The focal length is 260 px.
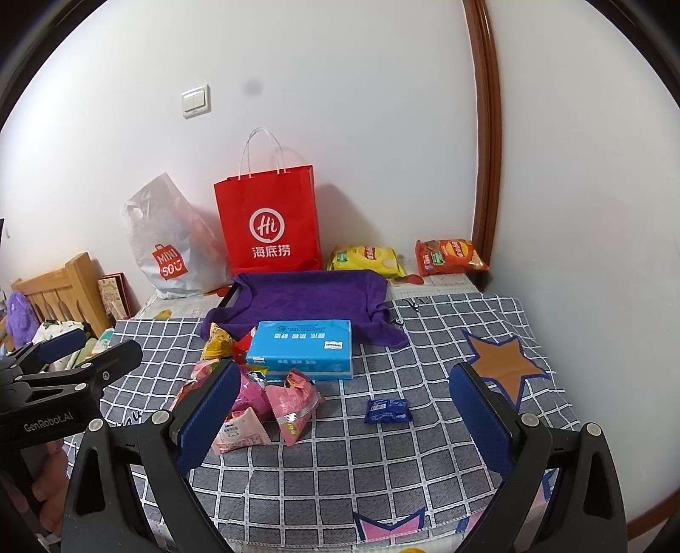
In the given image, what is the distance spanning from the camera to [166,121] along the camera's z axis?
50.2 centimetres

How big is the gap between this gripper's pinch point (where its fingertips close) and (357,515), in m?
0.227

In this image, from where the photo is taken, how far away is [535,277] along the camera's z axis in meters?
0.493

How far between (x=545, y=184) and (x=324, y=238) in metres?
0.588

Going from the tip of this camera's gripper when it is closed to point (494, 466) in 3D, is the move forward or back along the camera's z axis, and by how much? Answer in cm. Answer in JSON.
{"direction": "back", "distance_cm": 6.9}

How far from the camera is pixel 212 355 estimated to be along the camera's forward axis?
40.3 cm

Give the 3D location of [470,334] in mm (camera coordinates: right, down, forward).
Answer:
(234, 84, 446)

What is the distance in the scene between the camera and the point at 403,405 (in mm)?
316

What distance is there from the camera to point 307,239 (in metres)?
0.585

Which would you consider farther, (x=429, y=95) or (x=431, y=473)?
(x=429, y=95)

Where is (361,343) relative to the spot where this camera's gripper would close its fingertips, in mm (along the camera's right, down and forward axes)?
(27, 56, 320)

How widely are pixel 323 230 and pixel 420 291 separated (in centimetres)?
31.3

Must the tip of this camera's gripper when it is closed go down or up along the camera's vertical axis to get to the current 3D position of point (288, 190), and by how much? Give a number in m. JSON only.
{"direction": "up", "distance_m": 0.247}

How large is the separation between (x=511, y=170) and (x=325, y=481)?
74.9 centimetres

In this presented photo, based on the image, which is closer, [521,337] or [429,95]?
[521,337]

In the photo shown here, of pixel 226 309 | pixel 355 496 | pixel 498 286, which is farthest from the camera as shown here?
pixel 498 286

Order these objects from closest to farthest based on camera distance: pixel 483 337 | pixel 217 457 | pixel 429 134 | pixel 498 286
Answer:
1. pixel 217 457
2. pixel 483 337
3. pixel 429 134
4. pixel 498 286

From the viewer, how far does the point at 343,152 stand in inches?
23.90

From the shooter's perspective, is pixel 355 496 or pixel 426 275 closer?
pixel 355 496

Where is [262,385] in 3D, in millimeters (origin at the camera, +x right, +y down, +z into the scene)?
(-107, 123, 310)

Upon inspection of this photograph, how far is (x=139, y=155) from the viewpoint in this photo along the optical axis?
53.7 cm

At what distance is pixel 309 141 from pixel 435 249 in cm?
43.7

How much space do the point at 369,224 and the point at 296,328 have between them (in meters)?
0.413

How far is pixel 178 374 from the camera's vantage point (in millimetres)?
383

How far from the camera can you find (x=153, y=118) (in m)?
0.487

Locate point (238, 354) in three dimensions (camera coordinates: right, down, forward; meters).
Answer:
(-0.171, 0.103, 0.387)

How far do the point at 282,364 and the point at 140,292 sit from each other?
823mm
